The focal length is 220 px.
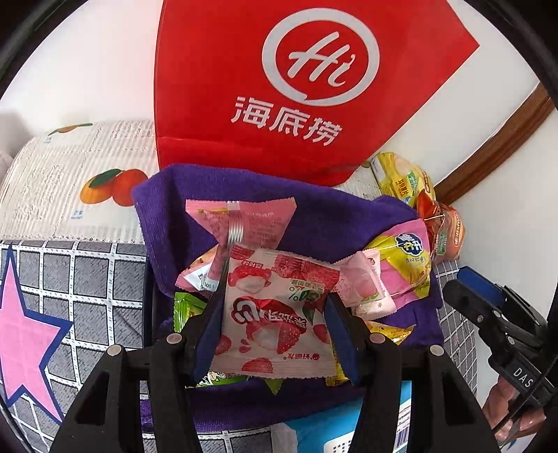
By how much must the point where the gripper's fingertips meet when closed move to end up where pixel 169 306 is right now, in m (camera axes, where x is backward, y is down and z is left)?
(-0.008, 0.012, 0.077)

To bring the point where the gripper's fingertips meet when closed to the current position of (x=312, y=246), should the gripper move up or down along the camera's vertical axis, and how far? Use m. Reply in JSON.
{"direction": "up", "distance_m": 0.030}

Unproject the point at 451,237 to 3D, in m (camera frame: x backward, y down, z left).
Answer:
(-0.291, -0.009, -0.318)

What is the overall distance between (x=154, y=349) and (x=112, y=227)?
15.0 centimetres

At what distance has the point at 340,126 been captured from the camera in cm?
16.5

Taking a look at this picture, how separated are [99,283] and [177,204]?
97 millimetres

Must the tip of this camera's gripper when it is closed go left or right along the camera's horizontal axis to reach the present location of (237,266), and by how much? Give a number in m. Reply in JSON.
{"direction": "left", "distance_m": 0.022}

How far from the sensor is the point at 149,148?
0.205 metres

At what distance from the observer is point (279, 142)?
0.599ft

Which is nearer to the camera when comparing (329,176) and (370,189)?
(329,176)

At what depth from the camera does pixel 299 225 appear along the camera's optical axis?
22.2 cm

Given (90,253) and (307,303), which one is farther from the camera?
(90,253)

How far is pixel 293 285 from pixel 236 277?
3.2 centimetres

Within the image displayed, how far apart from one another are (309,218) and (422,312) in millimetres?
208

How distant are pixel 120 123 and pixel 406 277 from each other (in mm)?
411

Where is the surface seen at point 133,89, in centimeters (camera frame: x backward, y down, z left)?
(-17.3, -19.4, 17.9)

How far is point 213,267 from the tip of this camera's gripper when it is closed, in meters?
0.045

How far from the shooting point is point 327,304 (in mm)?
111

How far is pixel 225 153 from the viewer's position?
0.614ft

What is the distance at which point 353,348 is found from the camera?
0.072m

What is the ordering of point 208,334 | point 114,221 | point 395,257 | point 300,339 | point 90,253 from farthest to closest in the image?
point 395,257 > point 114,221 > point 90,253 > point 300,339 > point 208,334

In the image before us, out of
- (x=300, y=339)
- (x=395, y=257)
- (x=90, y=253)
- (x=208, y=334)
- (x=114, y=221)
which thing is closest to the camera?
(x=208, y=334)

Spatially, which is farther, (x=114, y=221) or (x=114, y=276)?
(x=114, y=221)

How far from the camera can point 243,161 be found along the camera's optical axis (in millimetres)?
199

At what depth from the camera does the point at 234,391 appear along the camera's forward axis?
13.7 centimetres

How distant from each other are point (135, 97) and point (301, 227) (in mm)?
273

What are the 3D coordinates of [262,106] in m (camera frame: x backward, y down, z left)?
(-0.144, -0.106, 0.010)
